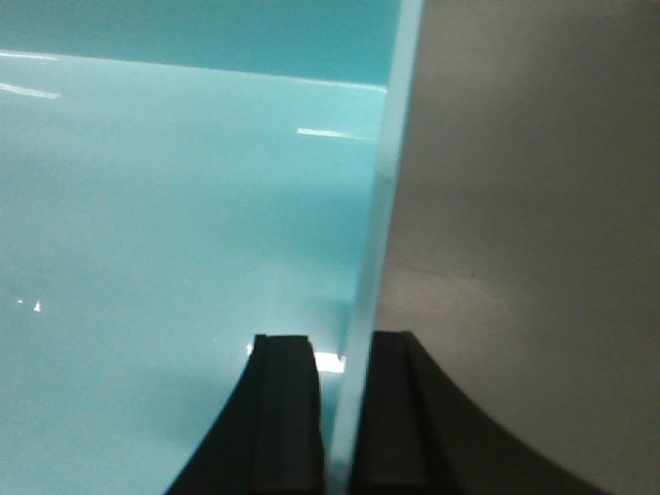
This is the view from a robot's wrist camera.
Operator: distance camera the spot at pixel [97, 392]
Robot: 192 mm.
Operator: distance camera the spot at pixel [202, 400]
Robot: 191 mm.
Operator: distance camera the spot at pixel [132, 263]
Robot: 201 mm.
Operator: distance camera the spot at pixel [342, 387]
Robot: 90 mm.
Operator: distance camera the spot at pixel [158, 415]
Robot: 189 mm.
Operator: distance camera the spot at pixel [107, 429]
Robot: 189 mm.
